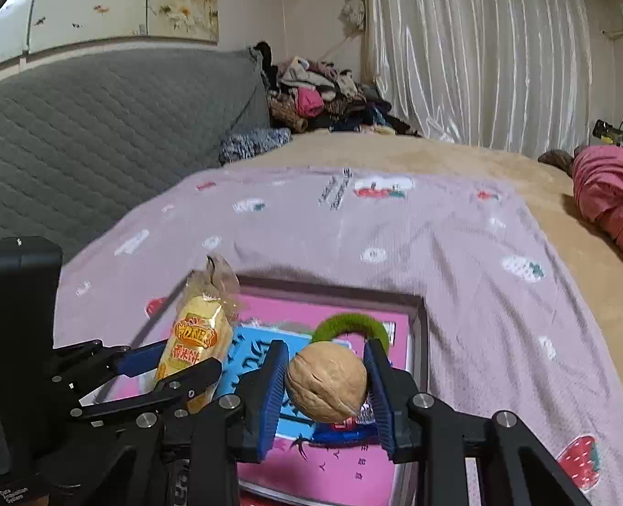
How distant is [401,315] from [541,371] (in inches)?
6.91

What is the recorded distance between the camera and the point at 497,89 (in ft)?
5.480

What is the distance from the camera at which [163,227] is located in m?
0.546

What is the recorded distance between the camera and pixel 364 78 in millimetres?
2052

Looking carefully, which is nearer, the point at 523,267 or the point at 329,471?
the point at 329,471

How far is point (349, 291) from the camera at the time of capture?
312mm

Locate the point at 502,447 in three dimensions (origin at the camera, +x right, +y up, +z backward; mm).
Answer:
(48, -49, -46)

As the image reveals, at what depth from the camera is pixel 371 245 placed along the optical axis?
0.413 metres

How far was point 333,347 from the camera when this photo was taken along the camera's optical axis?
108 mm

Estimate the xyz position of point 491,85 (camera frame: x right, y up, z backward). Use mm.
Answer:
(1445, 1434, -1674)

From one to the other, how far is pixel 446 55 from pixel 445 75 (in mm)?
184

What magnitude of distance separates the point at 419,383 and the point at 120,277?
481 millimetres

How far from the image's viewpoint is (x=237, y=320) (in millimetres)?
319

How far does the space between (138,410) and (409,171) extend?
81.5 cm

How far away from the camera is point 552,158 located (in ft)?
3.316

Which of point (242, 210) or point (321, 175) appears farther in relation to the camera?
point (321, 175)

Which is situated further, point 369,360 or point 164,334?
point 164,334

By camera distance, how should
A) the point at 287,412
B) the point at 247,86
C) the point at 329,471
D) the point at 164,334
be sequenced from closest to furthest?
the point at 329,471 < the point at 287,412 < the point at 164,334 < the point at 247,86

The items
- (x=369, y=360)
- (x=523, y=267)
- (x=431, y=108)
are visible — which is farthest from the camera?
(x=431, y=108)

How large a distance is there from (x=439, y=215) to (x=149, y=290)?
20.10 inches

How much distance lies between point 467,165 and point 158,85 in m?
1.143

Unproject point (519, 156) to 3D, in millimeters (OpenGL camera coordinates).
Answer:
(1019, 510, -1063)

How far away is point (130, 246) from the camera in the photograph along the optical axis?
499 millimetres
